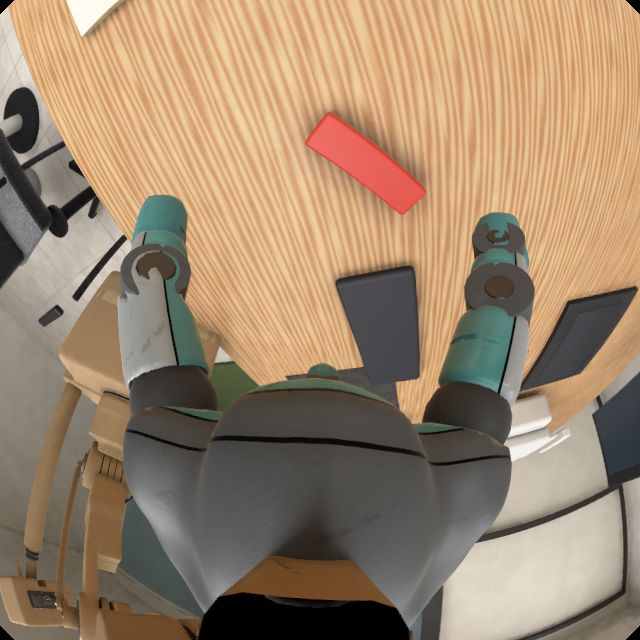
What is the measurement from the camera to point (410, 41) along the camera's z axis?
171mm

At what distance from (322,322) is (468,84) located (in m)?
0.495

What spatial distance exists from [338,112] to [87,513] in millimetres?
759

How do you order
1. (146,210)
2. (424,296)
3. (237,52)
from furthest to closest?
(424,296) > (237,52) > (146,210)

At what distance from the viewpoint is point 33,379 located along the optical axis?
2.259 m

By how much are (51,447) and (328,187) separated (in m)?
0.825

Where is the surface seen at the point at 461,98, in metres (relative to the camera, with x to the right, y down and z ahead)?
(0.175, -0.274, 0.216)

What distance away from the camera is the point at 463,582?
47.82 inches

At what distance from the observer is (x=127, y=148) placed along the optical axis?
0.271 meters

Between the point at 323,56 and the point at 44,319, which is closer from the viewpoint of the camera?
the point at 323,56

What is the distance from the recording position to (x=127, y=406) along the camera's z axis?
0.457m

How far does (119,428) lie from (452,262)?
733 millimetres

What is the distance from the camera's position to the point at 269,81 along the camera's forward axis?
0.224m

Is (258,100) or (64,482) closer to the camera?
(258,100)

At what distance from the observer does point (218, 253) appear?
0.431m

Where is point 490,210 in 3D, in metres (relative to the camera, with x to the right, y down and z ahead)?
(0.264, -0.169, 0.330)

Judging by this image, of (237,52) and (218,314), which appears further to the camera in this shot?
(218,314)

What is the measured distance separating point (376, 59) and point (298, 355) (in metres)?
0.614

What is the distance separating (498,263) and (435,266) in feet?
1.279

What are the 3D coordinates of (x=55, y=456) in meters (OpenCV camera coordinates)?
(-0.646, 0.333, 0.356)

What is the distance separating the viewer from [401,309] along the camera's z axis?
0.480 m

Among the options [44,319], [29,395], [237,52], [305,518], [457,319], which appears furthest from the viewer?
[29,395]

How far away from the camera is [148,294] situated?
6.2cm
